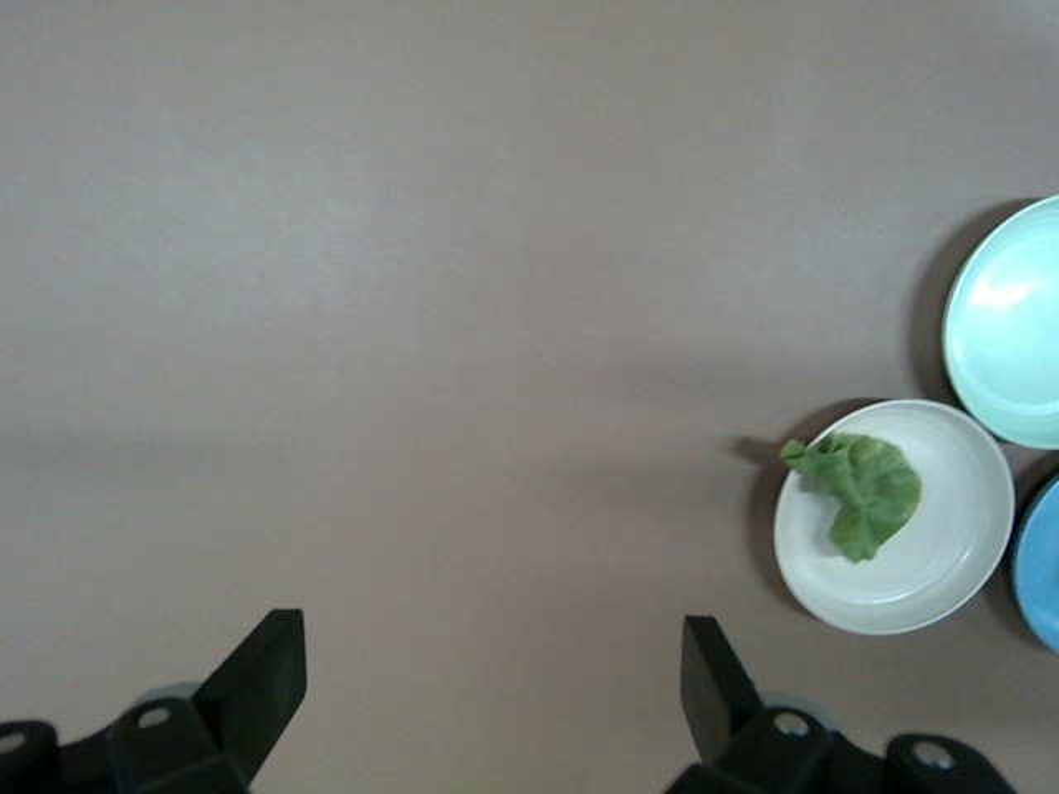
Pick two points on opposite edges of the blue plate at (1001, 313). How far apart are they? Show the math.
Real size ~ 16.5 cm
Edge pixels: (1000, 225), (1000, 435)
Size in pixels = 435 - 225 = 210 px
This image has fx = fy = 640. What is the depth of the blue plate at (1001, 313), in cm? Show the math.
Distance from the camera = focal length * real size / size in pixels = 640 * 16.5 / 210 = 50.3 cm
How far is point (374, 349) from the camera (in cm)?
49.6
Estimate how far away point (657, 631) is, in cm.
55.0
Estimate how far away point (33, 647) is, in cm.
52.4
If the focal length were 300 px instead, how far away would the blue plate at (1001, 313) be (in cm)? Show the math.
Distance from the camera = focal length * real size / size in pixels = 300 * 16.5 / 210 = 23.6 cm
